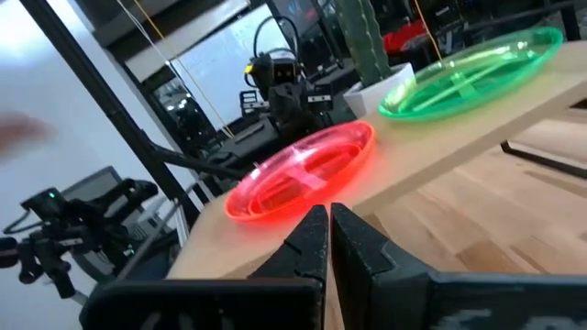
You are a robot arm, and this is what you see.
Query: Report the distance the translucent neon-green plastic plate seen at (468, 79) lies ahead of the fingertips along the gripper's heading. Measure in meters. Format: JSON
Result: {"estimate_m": 0.210}
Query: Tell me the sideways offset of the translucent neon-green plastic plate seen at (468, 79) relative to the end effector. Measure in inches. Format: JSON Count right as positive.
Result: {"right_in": 6.2}
